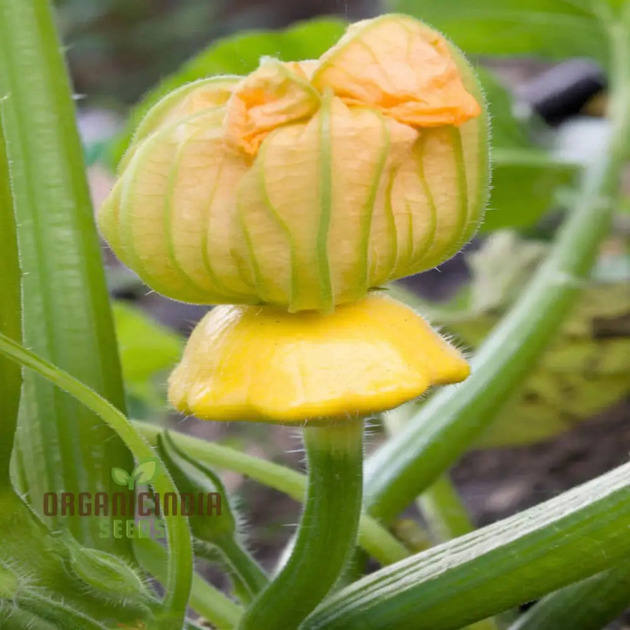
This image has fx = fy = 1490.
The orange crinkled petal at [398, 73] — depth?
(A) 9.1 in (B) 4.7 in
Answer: A
